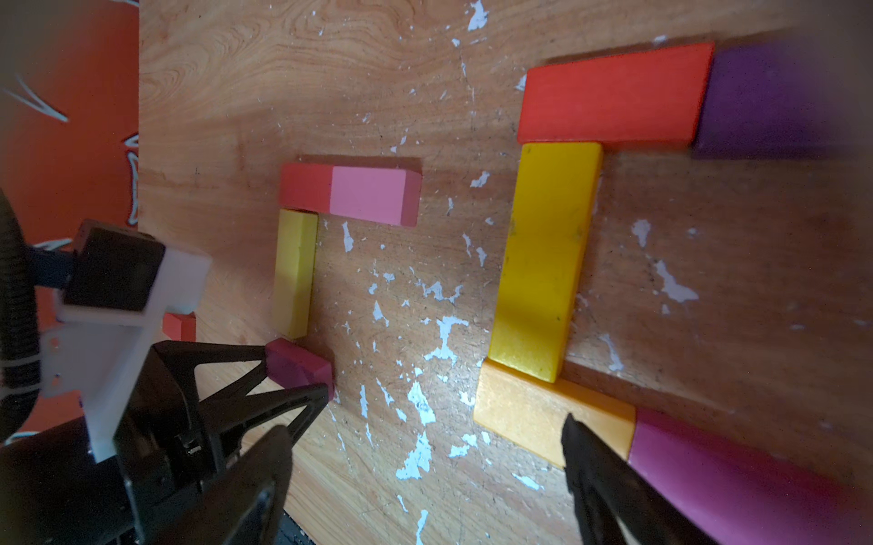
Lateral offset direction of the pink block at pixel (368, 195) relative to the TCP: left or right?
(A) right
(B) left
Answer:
(B)
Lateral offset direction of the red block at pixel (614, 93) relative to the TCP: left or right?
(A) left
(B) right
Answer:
(B)
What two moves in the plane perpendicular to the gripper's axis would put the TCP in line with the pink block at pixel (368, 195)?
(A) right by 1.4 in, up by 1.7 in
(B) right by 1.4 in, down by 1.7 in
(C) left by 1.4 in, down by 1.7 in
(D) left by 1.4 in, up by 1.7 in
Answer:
(D)
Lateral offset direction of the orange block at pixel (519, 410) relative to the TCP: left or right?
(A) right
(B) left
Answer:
(A)
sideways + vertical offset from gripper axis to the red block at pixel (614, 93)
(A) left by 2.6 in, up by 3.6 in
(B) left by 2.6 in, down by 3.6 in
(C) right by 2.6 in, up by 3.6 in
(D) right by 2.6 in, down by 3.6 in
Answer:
(C)
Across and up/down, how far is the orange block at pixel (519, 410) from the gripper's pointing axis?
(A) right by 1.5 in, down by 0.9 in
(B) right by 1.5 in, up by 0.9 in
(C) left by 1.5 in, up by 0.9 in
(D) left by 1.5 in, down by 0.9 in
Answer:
(A)
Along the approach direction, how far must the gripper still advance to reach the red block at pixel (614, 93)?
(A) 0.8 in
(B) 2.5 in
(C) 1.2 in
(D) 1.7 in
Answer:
(B)
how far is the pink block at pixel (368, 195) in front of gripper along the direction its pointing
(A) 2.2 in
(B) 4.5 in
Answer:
(B)
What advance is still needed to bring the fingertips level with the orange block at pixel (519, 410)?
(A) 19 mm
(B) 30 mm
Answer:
(B)
